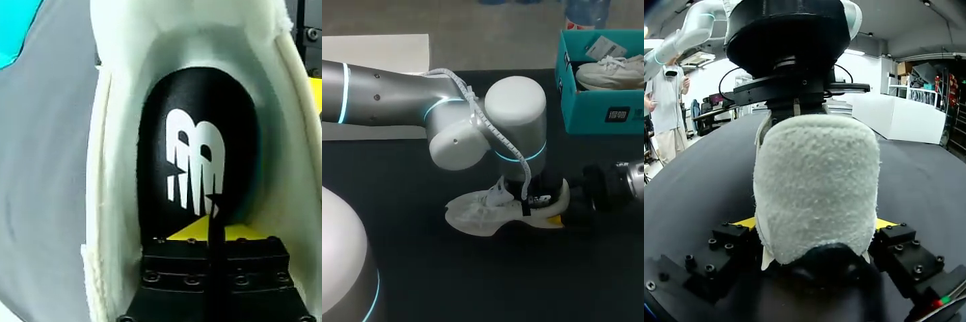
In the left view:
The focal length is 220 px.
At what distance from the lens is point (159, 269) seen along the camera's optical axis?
0.243ft

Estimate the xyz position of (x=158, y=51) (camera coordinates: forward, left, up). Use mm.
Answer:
(76, 3, 41)

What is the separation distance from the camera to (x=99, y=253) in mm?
66

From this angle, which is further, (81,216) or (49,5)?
(49,5)

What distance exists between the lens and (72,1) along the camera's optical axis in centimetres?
19.8

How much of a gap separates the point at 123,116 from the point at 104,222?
0.119ft

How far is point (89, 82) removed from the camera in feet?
0.574

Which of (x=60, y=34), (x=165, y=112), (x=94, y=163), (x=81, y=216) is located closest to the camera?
(x=94, y=163)

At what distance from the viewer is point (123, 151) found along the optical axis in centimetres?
7.9

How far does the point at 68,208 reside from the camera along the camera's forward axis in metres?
0.180

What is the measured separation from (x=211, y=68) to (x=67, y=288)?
0.778ft

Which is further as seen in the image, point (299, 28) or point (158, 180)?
point (158, 180)

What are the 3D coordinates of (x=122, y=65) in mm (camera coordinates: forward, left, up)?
(64, 14, 29)

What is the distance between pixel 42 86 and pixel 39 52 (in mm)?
52

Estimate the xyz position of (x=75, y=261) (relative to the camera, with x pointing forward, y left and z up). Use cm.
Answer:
(18.0, 8.5, -9.3)

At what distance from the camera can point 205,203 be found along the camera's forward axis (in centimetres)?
10.4

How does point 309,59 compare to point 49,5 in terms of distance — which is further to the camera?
point 49,5

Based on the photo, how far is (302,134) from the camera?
0.053m

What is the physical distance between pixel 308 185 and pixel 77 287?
21.8 cm

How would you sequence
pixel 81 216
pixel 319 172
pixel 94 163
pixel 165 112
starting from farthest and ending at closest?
pixel 81 216
pixel 165 112
pixel 94 163
pixel 319 172

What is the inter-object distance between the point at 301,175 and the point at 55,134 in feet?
0.638

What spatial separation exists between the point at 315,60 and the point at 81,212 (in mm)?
189

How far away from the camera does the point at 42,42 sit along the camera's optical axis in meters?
0.209
